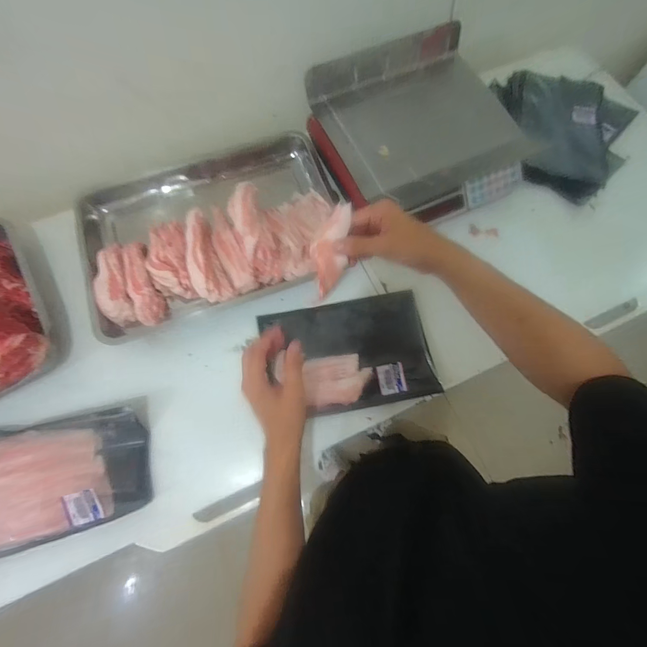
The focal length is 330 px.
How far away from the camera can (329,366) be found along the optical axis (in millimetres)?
588

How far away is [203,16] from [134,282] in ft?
1.846

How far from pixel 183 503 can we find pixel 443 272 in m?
0.532

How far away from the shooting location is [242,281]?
0.611m

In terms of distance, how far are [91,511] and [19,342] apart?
0.954ft

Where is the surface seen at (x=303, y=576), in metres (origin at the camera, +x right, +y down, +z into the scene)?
(-0.035, 0.451, 0.582)

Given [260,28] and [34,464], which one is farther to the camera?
[260,28]

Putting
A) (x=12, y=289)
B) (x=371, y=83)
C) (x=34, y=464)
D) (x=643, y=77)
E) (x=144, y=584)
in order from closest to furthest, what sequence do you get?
(x=34, y=464), (x=12, y=289), (x=371, y=83), (x=643, y=77), (x=144, y=584)

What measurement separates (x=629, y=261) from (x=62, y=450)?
117.9 centimetres

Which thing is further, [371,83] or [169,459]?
[371,83]

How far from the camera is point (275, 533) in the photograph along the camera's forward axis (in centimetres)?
40.5

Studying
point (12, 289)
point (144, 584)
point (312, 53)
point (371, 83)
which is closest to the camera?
point (12, 289)

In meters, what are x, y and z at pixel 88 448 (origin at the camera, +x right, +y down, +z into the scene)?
(-0.385, 0.205, 0.533)

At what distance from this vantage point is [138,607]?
5.825 ft

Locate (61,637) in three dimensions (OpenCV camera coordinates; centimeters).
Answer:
(-125.6, 150.8, 155.8)

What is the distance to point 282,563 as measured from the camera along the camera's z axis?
1.325ft

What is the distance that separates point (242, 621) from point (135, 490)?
0.860 ft

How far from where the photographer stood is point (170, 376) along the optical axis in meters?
0.574

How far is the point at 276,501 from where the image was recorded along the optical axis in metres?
0.407

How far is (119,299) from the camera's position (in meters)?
0.579

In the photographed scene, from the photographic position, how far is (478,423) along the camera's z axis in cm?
145.2

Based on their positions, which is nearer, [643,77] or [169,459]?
[169,459]

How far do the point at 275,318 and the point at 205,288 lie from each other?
0.435 feet
